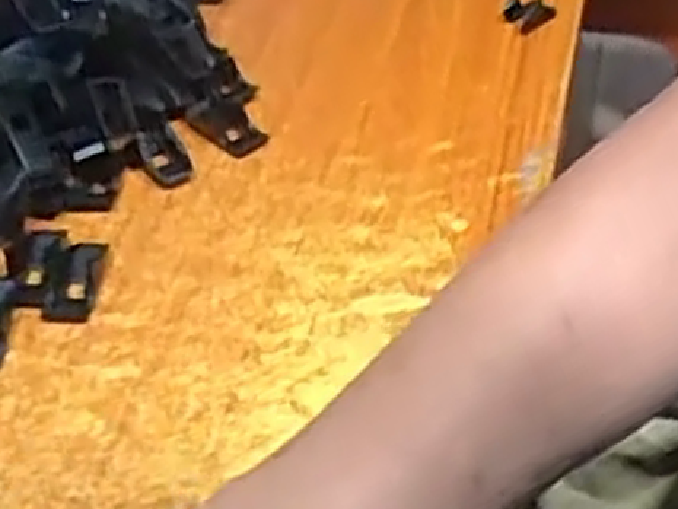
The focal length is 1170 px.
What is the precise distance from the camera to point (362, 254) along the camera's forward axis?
1.536 ft

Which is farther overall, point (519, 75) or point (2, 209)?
point (519, 75)

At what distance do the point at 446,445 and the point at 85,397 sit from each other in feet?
0.577

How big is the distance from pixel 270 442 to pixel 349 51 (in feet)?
0.883

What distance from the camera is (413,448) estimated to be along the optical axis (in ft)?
0.921

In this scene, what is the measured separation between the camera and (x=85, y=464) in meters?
0.392

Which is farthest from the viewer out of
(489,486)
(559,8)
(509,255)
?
(559,8)

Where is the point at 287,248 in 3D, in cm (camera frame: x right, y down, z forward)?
(-2.0, -0.2, 47.2)

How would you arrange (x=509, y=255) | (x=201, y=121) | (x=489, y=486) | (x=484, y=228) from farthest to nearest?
1. (x=201, y=121)
2. (x=484, y=228)
3. (x=509, y=255)
4. (x=489, y=486)

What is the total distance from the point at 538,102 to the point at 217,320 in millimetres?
198

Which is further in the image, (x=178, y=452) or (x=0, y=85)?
(x=0, y=85)

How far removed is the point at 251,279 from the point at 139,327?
47mm

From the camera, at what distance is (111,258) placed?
470 mm

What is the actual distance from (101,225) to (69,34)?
0.288 ft

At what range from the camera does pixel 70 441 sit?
15.72 inches

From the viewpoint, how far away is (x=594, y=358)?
30.3cm

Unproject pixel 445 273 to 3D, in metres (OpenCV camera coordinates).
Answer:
(0.042, 0.007, 0.456)

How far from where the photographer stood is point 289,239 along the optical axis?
477 mm

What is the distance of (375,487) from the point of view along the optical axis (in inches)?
10.76

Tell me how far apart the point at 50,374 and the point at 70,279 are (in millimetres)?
46

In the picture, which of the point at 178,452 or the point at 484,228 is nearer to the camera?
the point at 178,452

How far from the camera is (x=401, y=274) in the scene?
45.7cm

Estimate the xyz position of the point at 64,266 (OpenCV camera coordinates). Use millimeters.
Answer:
(-105, 4, 460)
